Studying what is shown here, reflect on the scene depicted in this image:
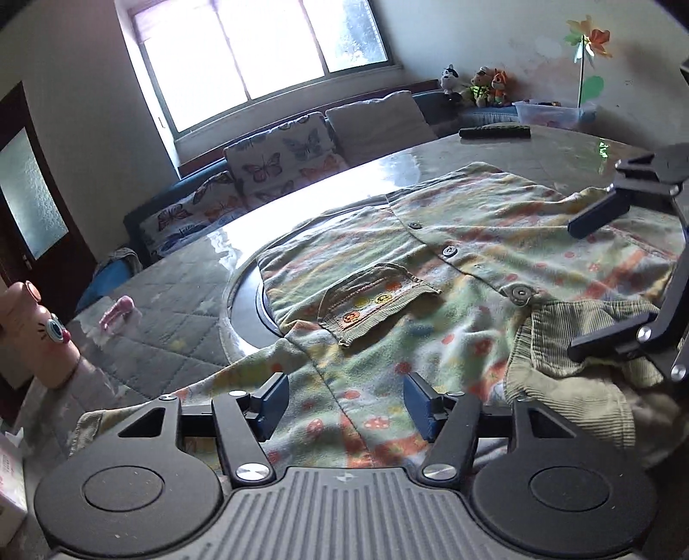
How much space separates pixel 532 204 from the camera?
0.892 ft

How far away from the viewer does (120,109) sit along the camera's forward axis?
128.5 cm

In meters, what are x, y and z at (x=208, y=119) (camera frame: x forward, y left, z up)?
(2.084, 1.109, 1.471)

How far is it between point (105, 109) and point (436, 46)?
236.1 cm

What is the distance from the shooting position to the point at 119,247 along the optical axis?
1.486 meters

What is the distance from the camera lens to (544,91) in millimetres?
1299

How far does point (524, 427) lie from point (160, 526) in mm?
87

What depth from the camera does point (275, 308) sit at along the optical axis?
0.914ft

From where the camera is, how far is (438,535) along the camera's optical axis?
4.2 cm

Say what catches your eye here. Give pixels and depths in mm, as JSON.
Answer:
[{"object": "small green flowered jacket", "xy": [452, 275], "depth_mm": 240}, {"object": "corduroy chest pocket", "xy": [374, 306], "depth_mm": 235}, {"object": "corduroy collar", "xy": [554, 332], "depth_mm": 159}, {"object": "plastic box", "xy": [553, 114], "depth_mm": 1137}, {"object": "marble table", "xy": [181, 301], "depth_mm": 359}, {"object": "remote", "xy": [495, 131], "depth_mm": 563}]

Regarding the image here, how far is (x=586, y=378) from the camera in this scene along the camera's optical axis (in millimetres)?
123

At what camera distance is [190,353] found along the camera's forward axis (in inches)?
10.40

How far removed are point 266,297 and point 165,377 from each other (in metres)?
0.125

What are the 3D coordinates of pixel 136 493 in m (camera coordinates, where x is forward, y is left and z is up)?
(0.045, 0.042, -0.038)

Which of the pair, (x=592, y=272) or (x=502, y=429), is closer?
(x=502, y=429)

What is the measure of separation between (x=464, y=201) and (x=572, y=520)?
35.5 centimetres

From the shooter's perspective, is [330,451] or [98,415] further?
[98,415]

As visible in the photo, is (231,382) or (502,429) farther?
(231,382)
